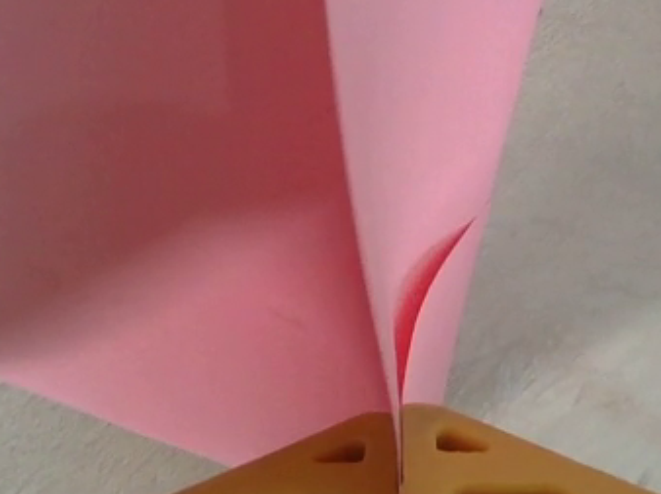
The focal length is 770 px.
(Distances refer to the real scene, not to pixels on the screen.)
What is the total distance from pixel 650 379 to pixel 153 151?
257mm

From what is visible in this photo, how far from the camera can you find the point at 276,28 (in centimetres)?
9.6

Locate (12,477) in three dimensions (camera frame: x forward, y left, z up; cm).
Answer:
(11.0, 4.3, -3.1)

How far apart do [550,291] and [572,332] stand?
3.0cm

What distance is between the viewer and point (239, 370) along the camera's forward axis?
0.412 ft

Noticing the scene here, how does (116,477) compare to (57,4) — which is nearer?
(57,4)

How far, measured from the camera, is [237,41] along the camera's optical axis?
0.093 m

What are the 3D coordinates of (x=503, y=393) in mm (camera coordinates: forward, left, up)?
(207, -47, -39)

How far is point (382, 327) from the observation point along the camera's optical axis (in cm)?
14.0

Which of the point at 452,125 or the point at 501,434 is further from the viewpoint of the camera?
the point at 452,125

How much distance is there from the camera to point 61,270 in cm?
9.7

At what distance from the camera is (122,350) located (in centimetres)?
11.0

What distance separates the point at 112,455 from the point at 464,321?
0.083 meters

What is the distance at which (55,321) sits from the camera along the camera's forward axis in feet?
0.331

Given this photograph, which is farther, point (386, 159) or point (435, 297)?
point (435, 297)

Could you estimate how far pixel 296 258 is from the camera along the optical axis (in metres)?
0.118

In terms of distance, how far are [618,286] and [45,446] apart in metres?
0.173

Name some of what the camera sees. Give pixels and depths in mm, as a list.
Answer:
- paper (143, 71): 88 mm
